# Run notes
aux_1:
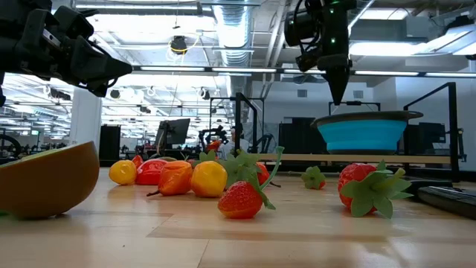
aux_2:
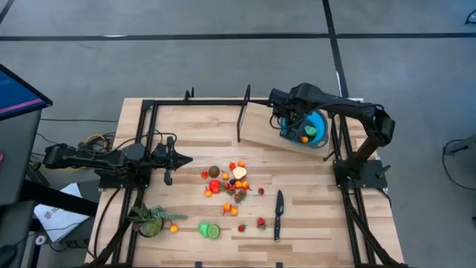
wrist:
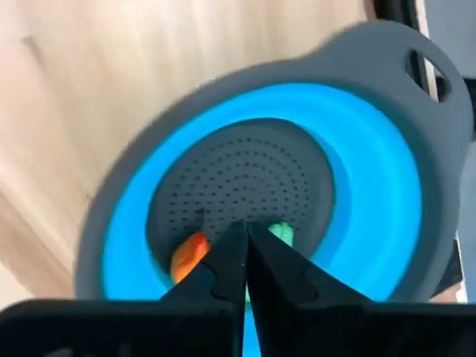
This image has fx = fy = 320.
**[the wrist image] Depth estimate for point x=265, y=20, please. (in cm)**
From the lens, point x=265, y=20 is about 20.0 cm away.

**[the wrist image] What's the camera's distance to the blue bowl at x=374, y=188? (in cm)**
The picture puts the blue bowl at x=374, y=188 at a depth of 21.1 cm.

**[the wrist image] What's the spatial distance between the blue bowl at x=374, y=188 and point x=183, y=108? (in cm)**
Straight-line distance, the blue bowl at x=374, y=188 to point x=183, y=108: 14.3 cm.

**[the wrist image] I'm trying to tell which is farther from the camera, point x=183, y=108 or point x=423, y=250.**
Of the pair point x=183, y=108 and point x=423, y=250, the one farther out is point x=423, y=250.

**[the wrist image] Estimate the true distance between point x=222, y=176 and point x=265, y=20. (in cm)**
The 3D distance between point x=222, y=176 and point x=265, y=20 comes to 10.1 cm.

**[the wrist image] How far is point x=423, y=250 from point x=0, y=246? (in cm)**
The real-world distance between point x=423, y=250 and point x=0, y=246 is approximately 29.6 cm.

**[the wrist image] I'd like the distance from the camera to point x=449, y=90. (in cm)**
The distance between the lens and point x=449, y=90 is 15.6 cm.

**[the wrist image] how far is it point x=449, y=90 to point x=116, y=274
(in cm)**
The straight-line distance between point x=449, y=90 and point x=116, y=274 is 18.4 cm.

